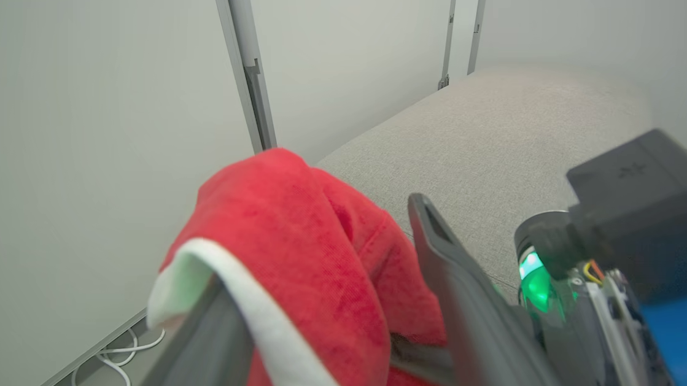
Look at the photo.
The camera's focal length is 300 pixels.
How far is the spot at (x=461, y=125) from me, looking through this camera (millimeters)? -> 608
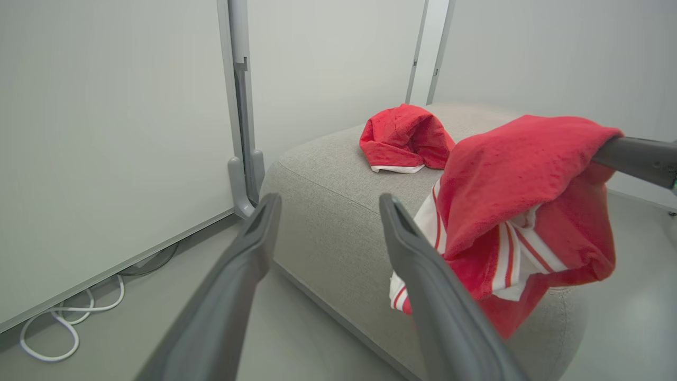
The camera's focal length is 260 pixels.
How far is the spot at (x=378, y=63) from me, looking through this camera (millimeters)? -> 1125
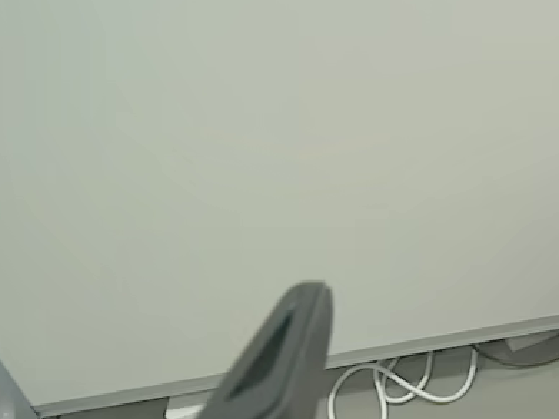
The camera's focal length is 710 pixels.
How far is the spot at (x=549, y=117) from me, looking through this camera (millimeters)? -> 671
